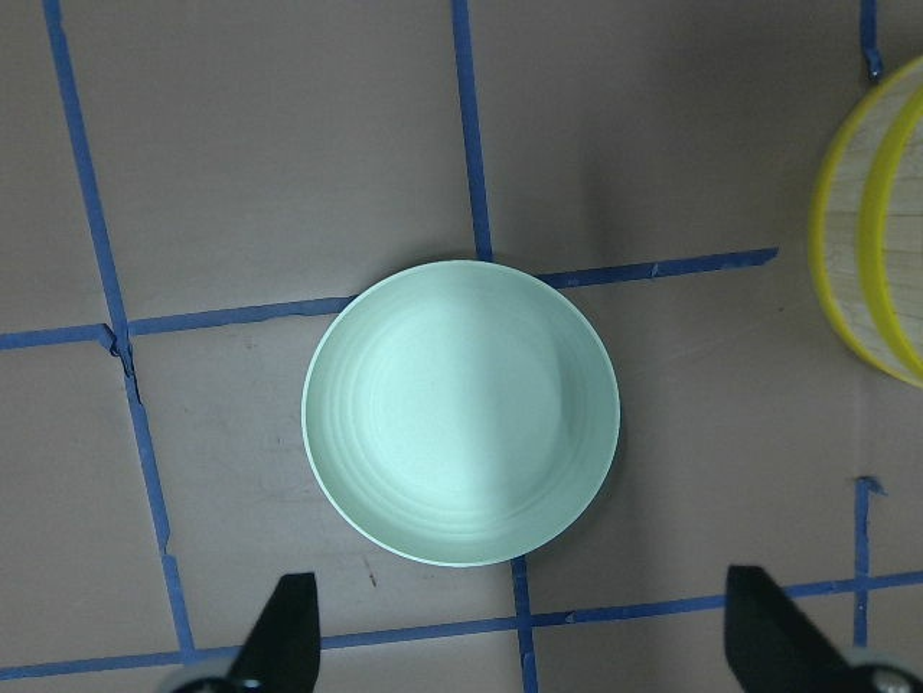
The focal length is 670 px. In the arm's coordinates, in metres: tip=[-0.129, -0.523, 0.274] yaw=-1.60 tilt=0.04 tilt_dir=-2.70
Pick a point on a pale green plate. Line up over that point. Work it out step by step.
Pale green plate: pixel (459, 403)
Spot straight below the gripper: (480, 374)
Offset right in the picture ≈ -0.014 m
Offset up in the picture ≈ -0.019 m
Picture right, in the arm's axes = (cos(yaw), sin(yaw)) = (cos(-1.60), sin(-1.60)) = (-0.029, -1.000)
Picture up, in the arm's axes = (-sin(yaw), cos(yaw)) = (1.000, -0.029)
Move = offset right * picture right + offset up * picture up = -0.014 * (-0.029, -1.000) + (-0.019) * (1.000, -0.029) = (-0.019, 0.015) m
Target = tip + move = (-0.129, -0.523) + (-0.019, 0.015) = (-0.148, -0.508) m
Length of the move = sqrt((-0.019)^2 + 0.015^2) = 0.024 m
Lined up before the move (within 0.02 m)? 0.024 >= 0.02, so no
